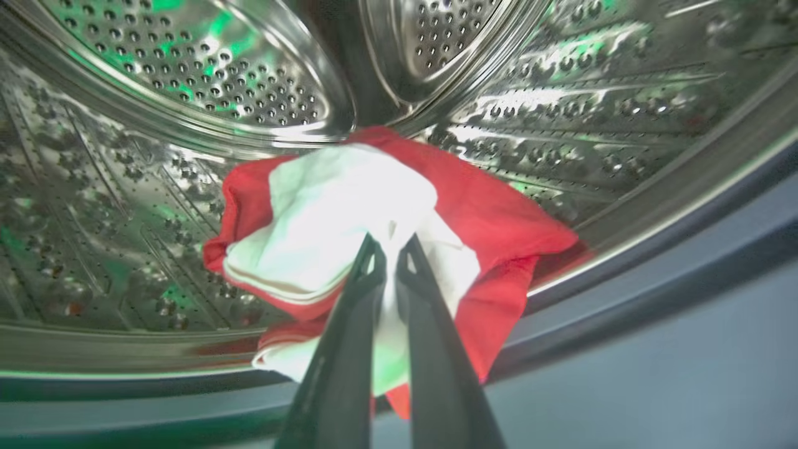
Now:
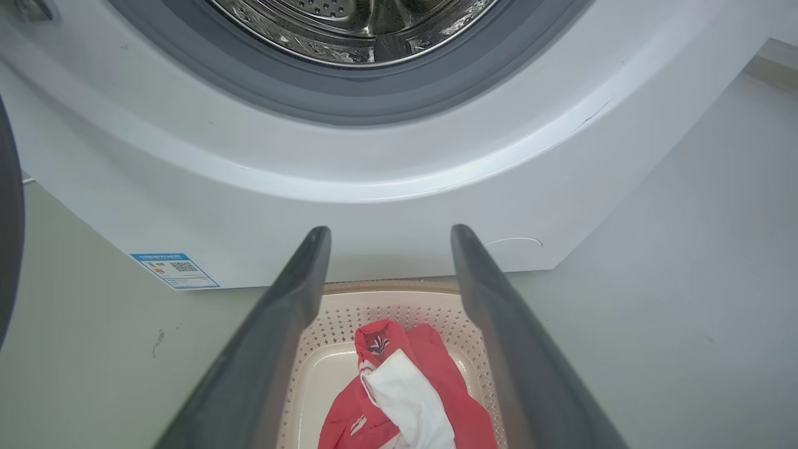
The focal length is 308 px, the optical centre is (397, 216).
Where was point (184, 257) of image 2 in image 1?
out of view
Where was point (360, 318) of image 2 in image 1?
out of view
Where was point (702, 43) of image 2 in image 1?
out of view
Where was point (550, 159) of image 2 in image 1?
out of view
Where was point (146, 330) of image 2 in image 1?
out of view
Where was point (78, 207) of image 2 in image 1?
out of view
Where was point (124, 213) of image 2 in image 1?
out of view
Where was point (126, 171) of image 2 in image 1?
out of view
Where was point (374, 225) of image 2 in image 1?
out of view
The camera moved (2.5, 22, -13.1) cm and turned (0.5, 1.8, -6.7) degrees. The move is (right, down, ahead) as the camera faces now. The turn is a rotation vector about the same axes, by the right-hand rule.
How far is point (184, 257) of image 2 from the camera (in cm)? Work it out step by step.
Match in image 1: out of view, so can't triangulate
Estimated depth: about 38.2 cm
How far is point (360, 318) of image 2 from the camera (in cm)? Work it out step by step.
Match in image 1: out of view, so can't triangulate
Estimated depth: about 39.6 cm
